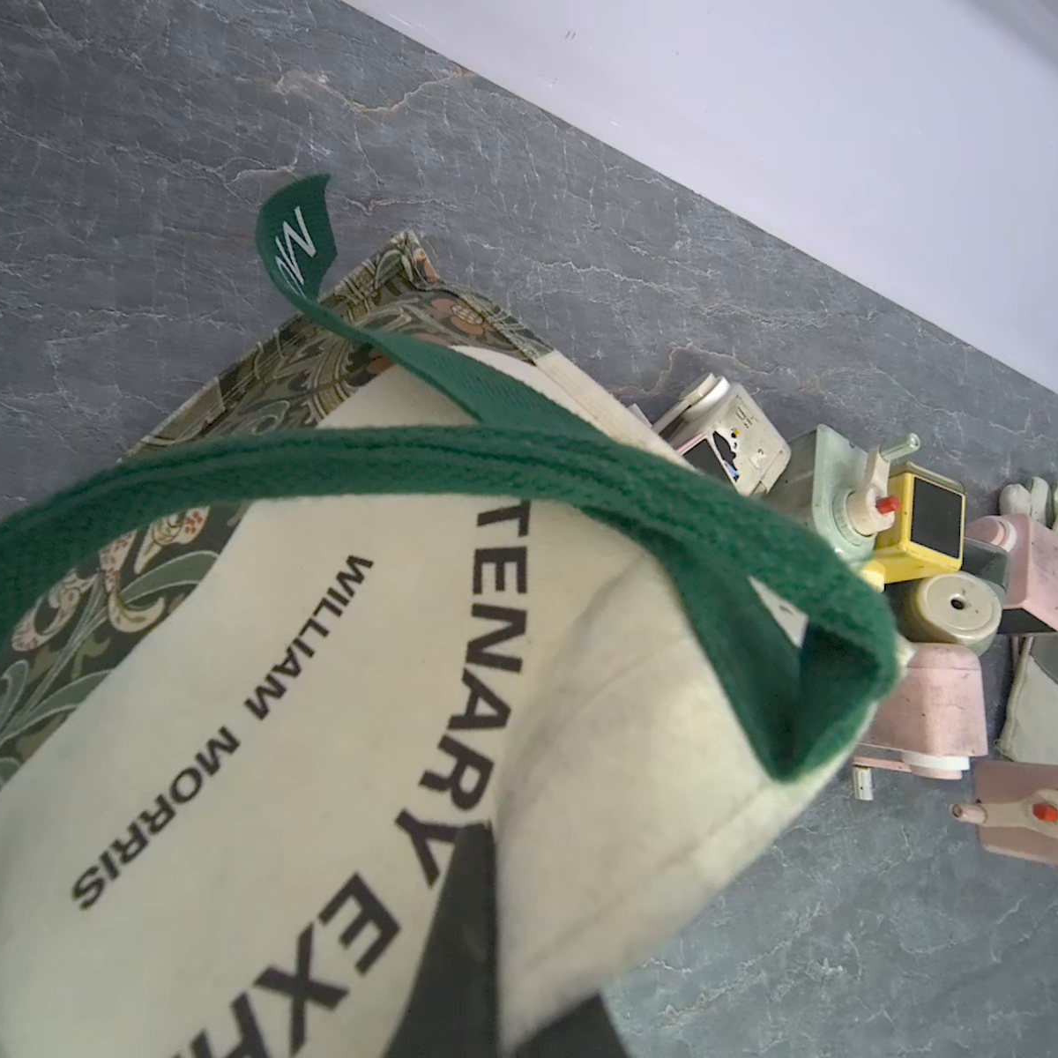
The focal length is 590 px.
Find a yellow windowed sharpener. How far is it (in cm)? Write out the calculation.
Position in the image: (919, 548)
Opposite edges: (912, 579), (934, 474)
Size in the image = sqrt((934 - 912)^2 + (579 - 474)^2) = 107 px
Real size ≈ 6.5 cm
Depth = focal length * real size / size in the image = 590 * 6.5 / 107 = 35.8 cm
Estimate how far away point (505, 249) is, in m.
0.391
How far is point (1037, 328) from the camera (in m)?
0.562
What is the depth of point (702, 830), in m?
0.072
